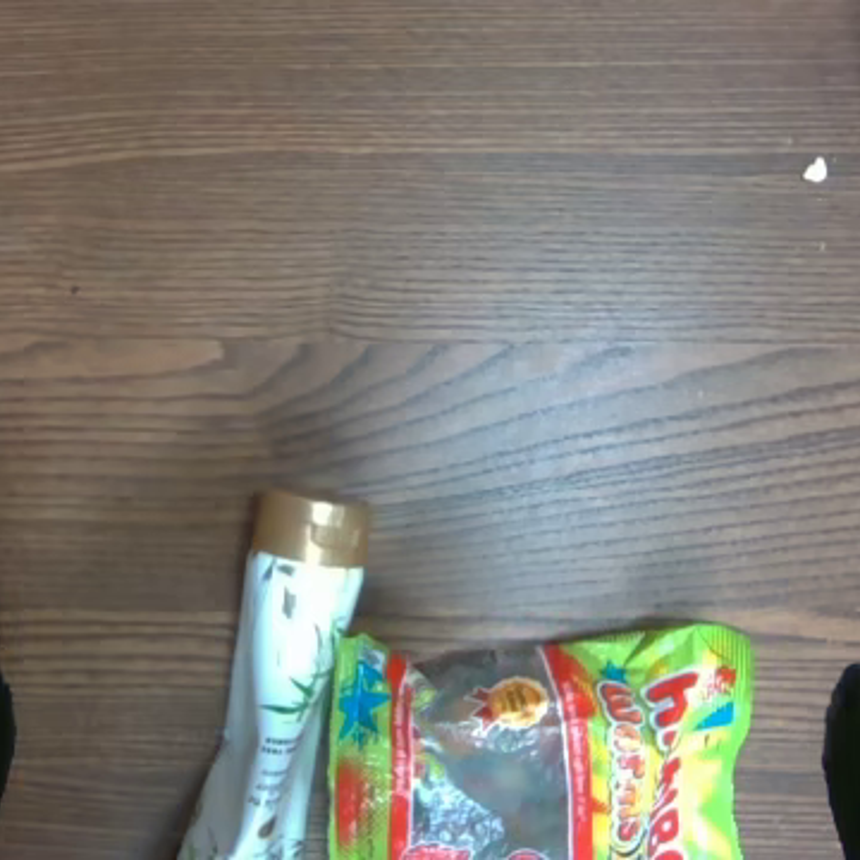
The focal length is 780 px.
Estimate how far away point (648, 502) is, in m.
0.35
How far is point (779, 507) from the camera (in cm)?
35.4
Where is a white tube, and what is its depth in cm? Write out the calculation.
Pixel: (314, 533)
Opposite edges: (233, 673), (327, 695)
Apparent span = √((327 − 233)² + (695 − 673)²) = 97 px
True span ≈ 3.8 cm
Depth = focal length × true span / apparent span = 780 × 3.8 / 97 = 30.6 cm
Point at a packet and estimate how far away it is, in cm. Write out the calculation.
Pixel: (536, 751)
Opposite edges: (330, 741), (741, 741)
Apparent span = 741 − 330 = 411 px
True span ≈ 17.1 cm
Depth = focal length × true span / apparent span = 780 × 17.1 / 411 = 32.5 cm
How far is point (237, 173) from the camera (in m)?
0.36
